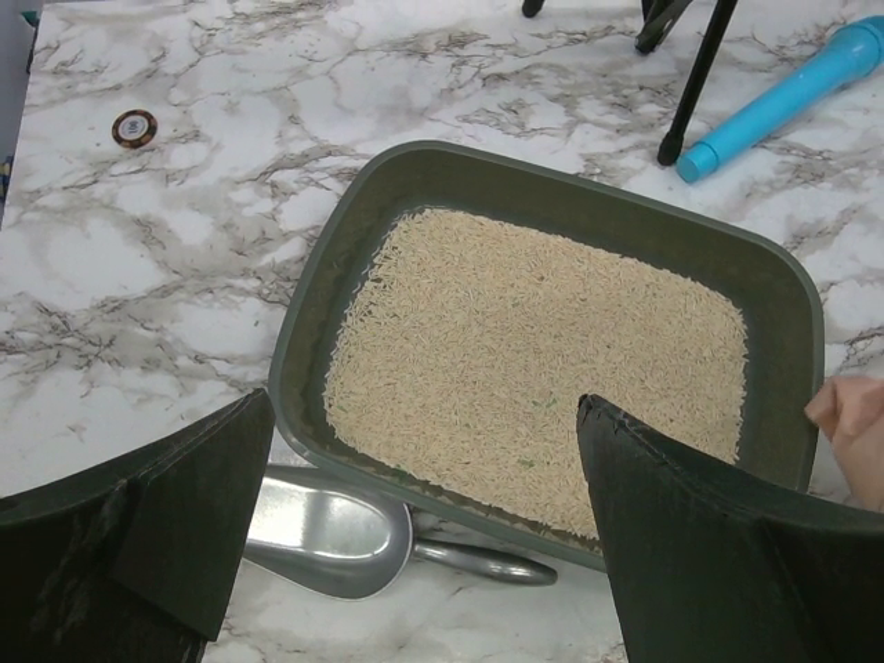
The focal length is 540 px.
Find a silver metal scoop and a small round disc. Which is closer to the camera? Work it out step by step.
Silver metal scoop: at (336, 537), depth ~ 38.7 cm
Small round disc: at (133, 131), depth ~ 48.7 cm
Depths: 38.7 < 48.7
Closer to the camera: silver metal scoop
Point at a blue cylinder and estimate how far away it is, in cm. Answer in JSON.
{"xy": [851, 54], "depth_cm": 46.8}
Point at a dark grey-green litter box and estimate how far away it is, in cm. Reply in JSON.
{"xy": [416, 176], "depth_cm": 43.2}
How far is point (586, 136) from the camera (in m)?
0.487
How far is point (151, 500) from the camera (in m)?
0.089
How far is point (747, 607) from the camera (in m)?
0.066
